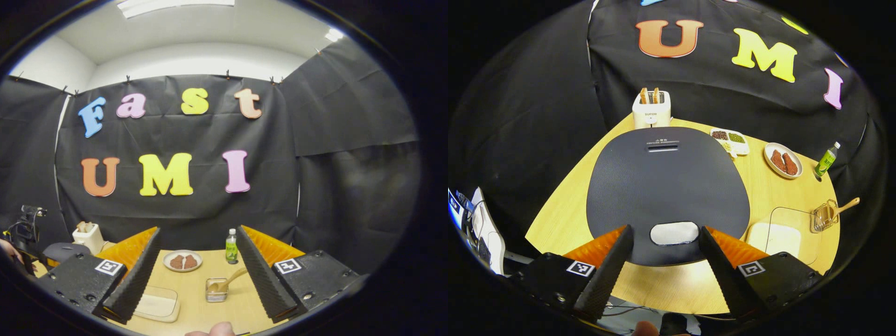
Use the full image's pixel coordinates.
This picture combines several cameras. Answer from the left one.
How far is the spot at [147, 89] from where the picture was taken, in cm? 86.8 cm.
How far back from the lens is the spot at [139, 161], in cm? 85.0 cm.
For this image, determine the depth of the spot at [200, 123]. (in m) 0.950 m.
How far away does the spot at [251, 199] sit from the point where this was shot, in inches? 37.8 in.
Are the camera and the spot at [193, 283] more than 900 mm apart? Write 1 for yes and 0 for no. 0
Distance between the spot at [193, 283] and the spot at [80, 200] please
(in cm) 96.4 cm.
